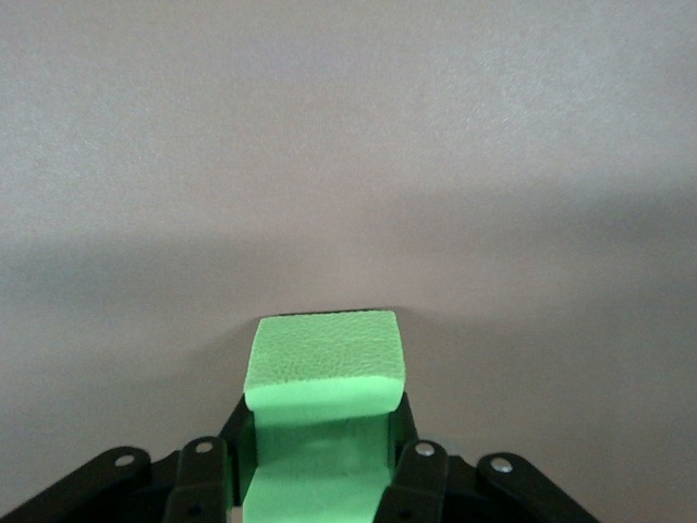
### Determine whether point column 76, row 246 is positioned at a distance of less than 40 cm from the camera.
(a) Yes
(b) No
a

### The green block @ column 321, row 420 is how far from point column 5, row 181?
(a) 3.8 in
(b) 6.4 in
b

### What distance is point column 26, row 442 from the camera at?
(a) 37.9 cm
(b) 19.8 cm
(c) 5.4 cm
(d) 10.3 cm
b

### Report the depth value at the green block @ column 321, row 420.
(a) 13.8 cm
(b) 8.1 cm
a

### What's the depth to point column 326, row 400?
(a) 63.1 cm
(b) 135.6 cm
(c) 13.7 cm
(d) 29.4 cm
c

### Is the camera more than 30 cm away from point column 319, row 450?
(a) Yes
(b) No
b

